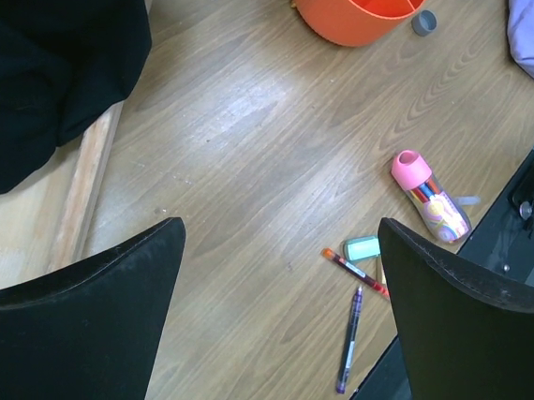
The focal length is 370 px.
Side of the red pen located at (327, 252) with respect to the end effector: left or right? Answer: right
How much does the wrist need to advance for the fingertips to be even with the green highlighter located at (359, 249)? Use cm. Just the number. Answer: 13.3
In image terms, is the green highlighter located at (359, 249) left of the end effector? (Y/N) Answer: N
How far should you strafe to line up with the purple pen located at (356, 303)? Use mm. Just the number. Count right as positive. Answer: +78
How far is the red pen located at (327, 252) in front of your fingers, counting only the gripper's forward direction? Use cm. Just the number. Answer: 12.7
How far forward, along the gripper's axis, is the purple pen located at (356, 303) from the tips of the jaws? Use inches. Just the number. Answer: 3.3
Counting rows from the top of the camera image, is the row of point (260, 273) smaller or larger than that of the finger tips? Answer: larger
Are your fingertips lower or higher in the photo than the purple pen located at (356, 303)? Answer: higher
